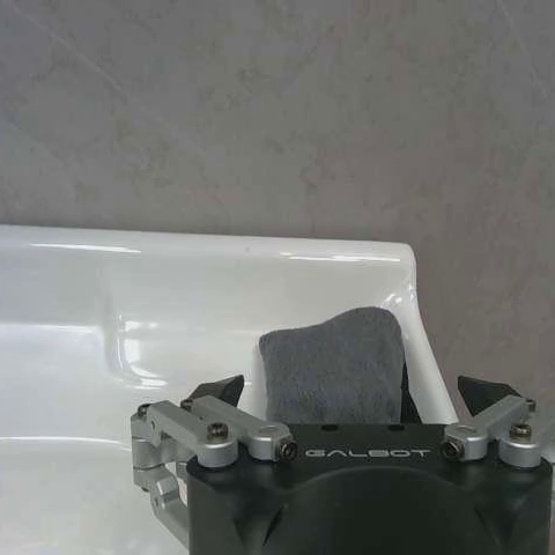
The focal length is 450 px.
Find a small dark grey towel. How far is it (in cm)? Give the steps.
Pixel: (333, 370)
Edges: (264, 365), (402, 365)
Size in the image = 402 − 264 = 138 px
Real size ≈ 8.8 cm
Distance = focal length × real size / size in the image = 450 × 8.8 / 138 = 28.7 cm
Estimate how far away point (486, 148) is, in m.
0.327
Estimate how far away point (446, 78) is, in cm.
29.1
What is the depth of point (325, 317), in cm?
33.8
